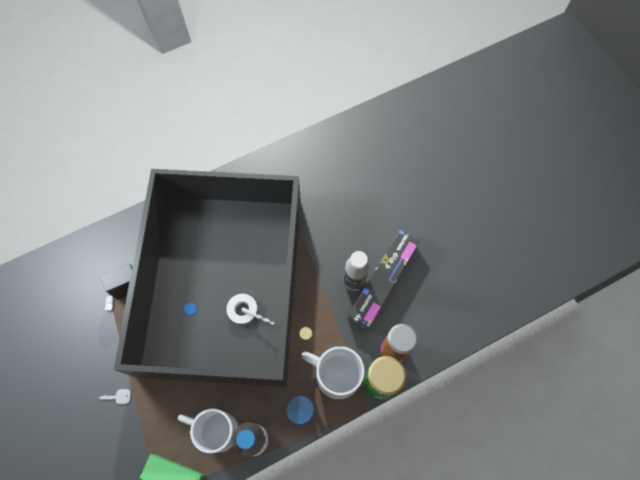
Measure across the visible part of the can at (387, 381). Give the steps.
Physical span ~ 6.5 cm
Edges: (371, 365), (397, 391)
Span in pixels = sqrt((397 - 371)**2 + (391 - 365)**2) = 37 px
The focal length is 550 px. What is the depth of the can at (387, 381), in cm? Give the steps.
Distance = focal length * physical span / span in pixels = 550 * 6.5 / 37 = 96.6 cm
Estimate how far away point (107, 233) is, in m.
1.20
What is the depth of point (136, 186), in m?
2.17
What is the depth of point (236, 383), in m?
1.08
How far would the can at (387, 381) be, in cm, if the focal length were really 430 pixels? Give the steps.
Distance = focal length * physical span / span in pixels = 430 * 6.5 / 37 = 75.5 cm
